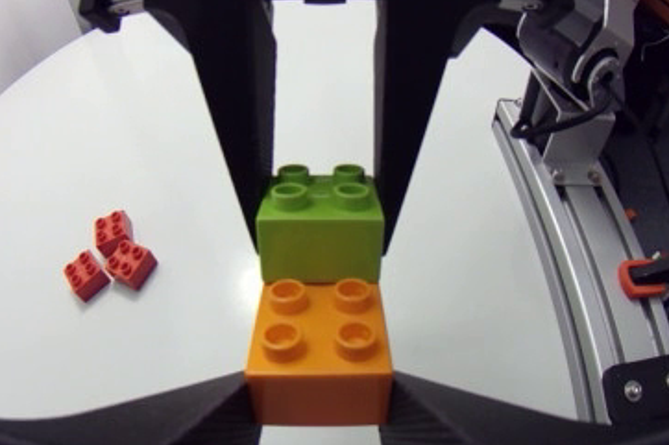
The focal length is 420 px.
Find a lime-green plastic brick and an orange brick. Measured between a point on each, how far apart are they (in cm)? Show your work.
Lime-green plastic brick: at (322, 222), depth ≈ 10.1 cm
Orange brick: at (318, 362), depth ≈ 9.0 cm
Difference in the image plane ≈ 3.2 cm
Depth difference = 10.1 − 9.0 = 1.1 cm
Distance = √(difference in the image plane² + depth difference²) = √(3.2² + 1.1²) = 3.4 cm
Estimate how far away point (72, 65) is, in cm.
59.7
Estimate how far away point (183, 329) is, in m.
0.30
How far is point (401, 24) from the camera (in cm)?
9.1
